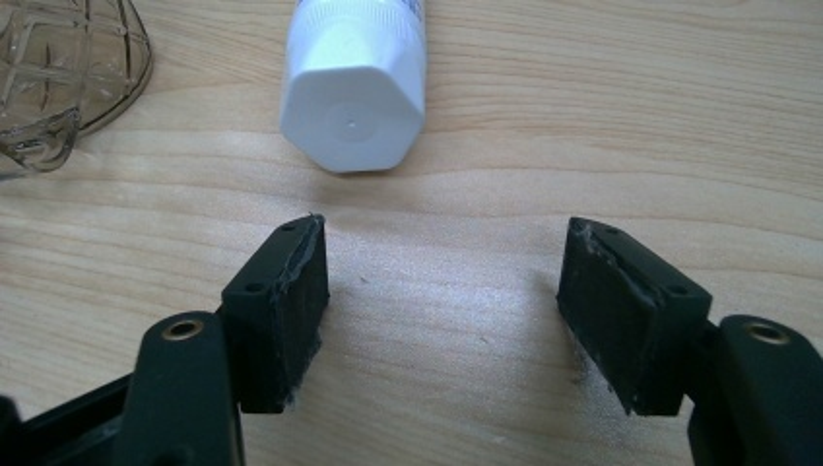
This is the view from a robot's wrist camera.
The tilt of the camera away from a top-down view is 28 degrees.
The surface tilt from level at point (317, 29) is 17 degrees.
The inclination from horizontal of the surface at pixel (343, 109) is 82 degrees.
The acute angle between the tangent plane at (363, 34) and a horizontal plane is 9 degrees.
